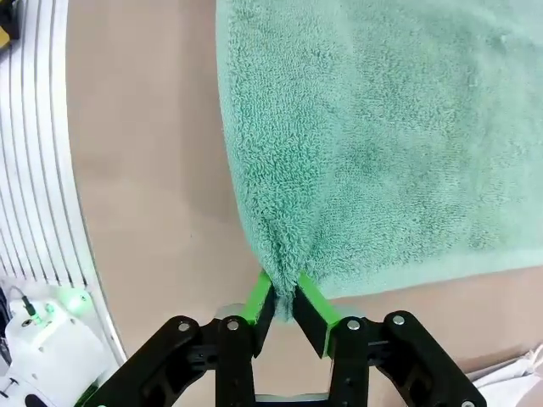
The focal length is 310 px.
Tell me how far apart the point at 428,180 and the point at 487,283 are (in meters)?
0.12

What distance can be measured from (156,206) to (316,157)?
108 millimetres

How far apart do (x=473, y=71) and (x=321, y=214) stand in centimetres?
12.4

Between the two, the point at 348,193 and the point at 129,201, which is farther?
the point at 129,201

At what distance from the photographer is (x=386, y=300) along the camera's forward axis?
0.648 feet

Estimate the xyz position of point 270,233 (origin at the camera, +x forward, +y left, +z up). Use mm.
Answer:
(137, 1, -11)

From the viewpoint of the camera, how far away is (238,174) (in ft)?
0.45

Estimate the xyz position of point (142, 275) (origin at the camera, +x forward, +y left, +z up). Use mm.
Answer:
(208, 95, -49)

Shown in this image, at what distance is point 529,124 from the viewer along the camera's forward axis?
0.468 ft

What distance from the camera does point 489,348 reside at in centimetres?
22.0

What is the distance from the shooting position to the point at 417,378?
0.269ft

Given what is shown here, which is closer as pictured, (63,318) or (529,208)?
(529,208)

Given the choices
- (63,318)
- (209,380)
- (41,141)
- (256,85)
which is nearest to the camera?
(256,85)

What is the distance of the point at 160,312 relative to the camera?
0.718ft

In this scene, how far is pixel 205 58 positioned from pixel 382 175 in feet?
0.39

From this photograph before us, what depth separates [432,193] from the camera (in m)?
0.16

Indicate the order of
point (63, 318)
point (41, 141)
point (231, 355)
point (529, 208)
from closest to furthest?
point (231, 355) → point (529, 208) → point (41, 141) → point (63, 318)

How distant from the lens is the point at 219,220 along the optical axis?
19.1 centimetres

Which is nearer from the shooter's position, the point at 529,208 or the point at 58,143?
the point at 529,208

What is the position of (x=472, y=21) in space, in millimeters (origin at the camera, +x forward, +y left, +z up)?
(130, -117, 110)

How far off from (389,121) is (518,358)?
0.971 ft

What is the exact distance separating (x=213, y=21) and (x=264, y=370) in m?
0.26

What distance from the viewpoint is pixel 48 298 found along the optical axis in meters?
0.38
